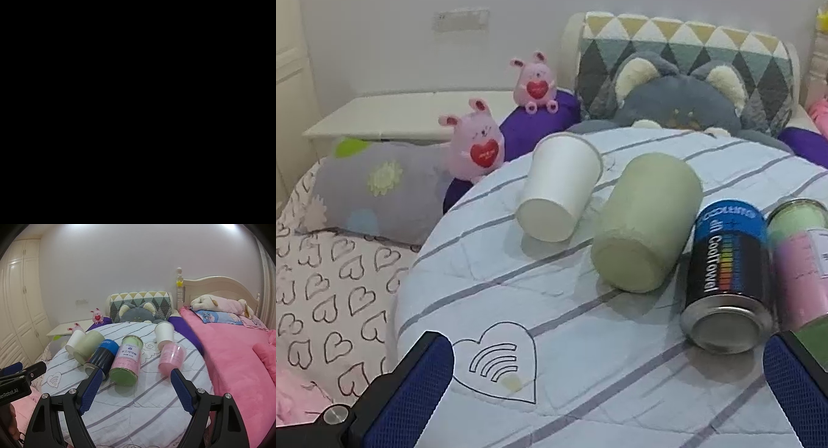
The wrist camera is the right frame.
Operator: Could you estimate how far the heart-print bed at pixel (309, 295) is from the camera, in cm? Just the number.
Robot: 84.3
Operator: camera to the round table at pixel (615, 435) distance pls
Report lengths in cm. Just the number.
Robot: 19.3
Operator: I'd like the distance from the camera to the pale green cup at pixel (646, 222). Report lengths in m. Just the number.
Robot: 0.258
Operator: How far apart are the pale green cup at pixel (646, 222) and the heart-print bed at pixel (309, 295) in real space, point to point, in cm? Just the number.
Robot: 94.7
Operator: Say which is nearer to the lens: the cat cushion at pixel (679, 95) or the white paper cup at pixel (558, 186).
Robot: white paper cup
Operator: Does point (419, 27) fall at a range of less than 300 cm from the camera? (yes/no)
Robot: yes
